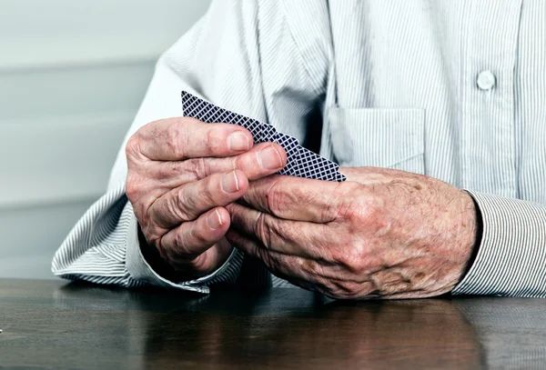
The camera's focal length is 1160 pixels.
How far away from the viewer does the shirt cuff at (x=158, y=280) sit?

0.792 metres or so.

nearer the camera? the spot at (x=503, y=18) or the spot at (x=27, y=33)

The spot at (x=503, y=18) is closer to the camera.

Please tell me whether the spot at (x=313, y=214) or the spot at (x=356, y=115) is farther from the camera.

That's the spot at (x=356, y=115).

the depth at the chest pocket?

That's 0.908 metres.

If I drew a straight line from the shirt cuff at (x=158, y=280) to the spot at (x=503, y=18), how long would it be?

0.318 metres

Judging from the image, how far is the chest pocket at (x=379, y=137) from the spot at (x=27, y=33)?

About 0.365 metres, straight-line.

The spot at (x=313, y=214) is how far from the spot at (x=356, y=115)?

Somewhere around 0.223 metres.

